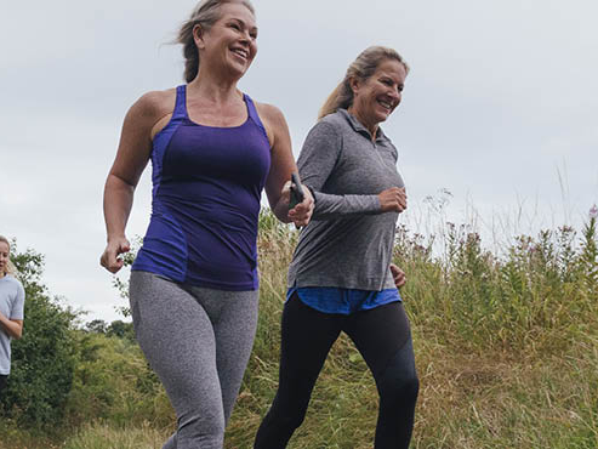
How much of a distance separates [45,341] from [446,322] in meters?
8.60

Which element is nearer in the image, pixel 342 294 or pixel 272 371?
pixel 342 294

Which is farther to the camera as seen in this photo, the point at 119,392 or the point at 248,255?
the point at 119,392

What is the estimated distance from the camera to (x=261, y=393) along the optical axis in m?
7.10

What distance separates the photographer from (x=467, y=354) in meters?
6.32

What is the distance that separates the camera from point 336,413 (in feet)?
19.4

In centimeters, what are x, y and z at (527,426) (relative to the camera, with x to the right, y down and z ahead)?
(139, 123, 498)

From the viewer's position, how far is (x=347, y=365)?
6.72m

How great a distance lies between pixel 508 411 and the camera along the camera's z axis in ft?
17.3

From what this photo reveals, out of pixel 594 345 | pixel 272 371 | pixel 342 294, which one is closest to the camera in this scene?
pixel 342 294

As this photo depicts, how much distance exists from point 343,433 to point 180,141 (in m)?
3.63

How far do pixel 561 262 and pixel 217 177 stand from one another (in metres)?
5.20

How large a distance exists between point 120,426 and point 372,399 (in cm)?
379

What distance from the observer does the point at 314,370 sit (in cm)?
369

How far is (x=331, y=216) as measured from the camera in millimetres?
3408

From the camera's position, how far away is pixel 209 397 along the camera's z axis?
8.37 feet

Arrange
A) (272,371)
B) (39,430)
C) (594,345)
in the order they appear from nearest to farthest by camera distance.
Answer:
1. (594,345)
2. (272,371)
3. (39,430)

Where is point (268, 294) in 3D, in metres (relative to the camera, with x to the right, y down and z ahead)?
(-0.30, 0.68, 7.92)

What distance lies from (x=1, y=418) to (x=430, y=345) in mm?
8275

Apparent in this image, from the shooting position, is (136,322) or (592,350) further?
(592,350)

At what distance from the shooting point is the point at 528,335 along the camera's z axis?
248 inches

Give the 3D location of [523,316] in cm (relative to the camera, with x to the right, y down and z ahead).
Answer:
(176, 72, 642)

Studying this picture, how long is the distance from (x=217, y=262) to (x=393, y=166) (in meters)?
1.53
